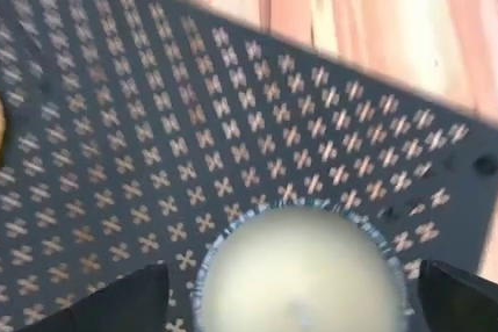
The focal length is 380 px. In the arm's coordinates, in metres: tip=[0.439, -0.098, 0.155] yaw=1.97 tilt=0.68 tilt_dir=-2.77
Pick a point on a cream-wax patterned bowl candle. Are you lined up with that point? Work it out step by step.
Cream-wax patterned bowl candle: pixel (302, 305)
Spot straight below the gripper: (297, 276)
Offset right in the image ≈ 0.001 m
Offset up in the image ≈ -0.008 m
Image right, in the arm's axes = (cos(yaw), sin(yaw)) = (cos(1.97), sin(1.97)) = (-0.389, 0.921)
Image up, in the arm's axes = (-sin(yaw), cos(yaw)) = (-0.921, -0.389)
Move = offset right · image right + offset up · image up = 0.001 · (-0.389, 0.921) + (-0.008) · (-0.921, -0.389) = (0.007, 0.004) m
New position = tip + move = (0.439, -0.098) + (0.007, 0.004) = (0.446, -0.094) m
Distance to move = √(0.007² + 0.004²) = 0.008 m
Lined up (within 0.02 m)? 0.008 < 0.02, so yes
